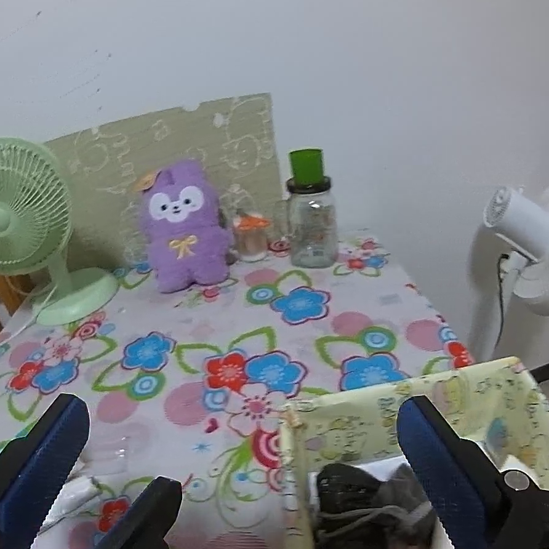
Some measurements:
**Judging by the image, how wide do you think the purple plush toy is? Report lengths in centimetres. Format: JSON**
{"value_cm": 12.5}

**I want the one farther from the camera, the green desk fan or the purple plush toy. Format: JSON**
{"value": "purple plush toy"}

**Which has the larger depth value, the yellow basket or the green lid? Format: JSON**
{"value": "green lid"}

